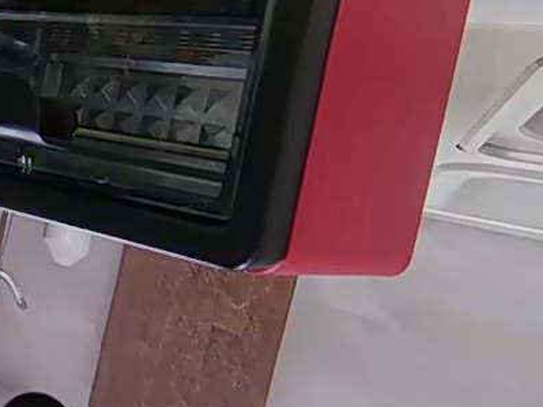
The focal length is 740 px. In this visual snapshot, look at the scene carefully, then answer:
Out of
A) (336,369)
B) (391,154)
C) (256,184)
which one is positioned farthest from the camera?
(336,369)

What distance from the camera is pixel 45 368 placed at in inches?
25.19

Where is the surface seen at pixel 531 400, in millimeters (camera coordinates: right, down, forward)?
(144, 116, 506)

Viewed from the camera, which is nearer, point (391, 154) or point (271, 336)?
point (391, 154)

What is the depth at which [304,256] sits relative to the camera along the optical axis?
10.30 inches

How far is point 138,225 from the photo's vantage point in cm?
23.9

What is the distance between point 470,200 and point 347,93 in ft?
0.900

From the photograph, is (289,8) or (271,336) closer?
(289,8)

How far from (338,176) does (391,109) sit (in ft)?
0.163

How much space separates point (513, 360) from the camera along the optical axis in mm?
512

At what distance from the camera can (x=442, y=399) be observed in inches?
20.70

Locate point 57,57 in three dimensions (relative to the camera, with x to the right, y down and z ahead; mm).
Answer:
(-79, -55, 271)

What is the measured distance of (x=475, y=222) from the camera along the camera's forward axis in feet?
1.711

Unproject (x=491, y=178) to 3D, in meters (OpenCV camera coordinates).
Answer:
(0.125, -0.015, 0.512)

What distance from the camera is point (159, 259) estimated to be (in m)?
0.598

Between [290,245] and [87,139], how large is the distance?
0.257ft

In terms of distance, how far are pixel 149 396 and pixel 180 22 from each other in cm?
41.2

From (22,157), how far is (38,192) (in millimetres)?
19

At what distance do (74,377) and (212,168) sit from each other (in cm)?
44.6

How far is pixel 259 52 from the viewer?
0.232 metres

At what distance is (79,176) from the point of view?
10.13 inches

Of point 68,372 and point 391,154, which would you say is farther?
point 68,372

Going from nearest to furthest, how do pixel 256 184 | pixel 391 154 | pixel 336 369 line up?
pixel 256 184 → pixel 391 154 → pixel 336 369
